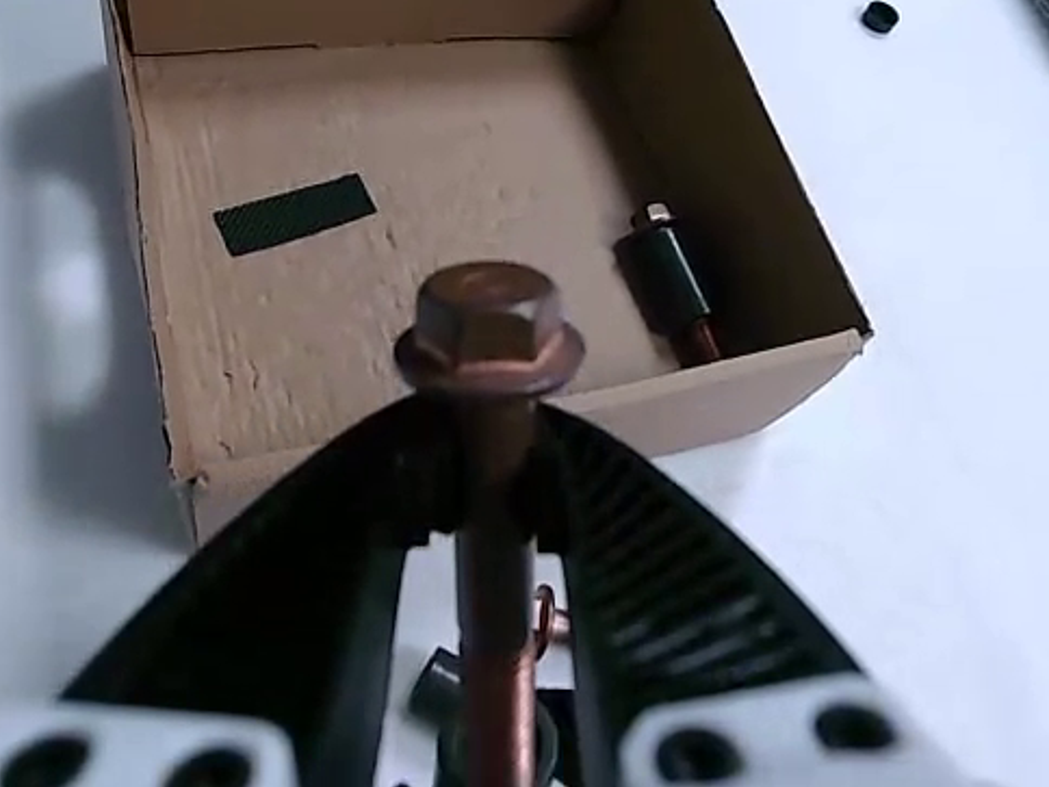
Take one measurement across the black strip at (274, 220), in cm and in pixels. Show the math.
Physical size ≈ 5.1 cm
Edges: (222, 235), (369, 194)
Size in pixels = √((369 - 222)² + (235 - 194)²) = 153 px
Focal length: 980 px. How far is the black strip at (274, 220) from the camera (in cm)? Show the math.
Depth = focal length × physical size / size in pixels = 980 × 5.1 / 153 = 32.7 cm
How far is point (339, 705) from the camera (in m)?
0.083
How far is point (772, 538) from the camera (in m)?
0.312
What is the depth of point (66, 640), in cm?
24.9
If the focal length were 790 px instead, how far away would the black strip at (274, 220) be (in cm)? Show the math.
Depth = focal length × physical size / size in pixels = 790 × 5.1 / 153 = 26.3 cm
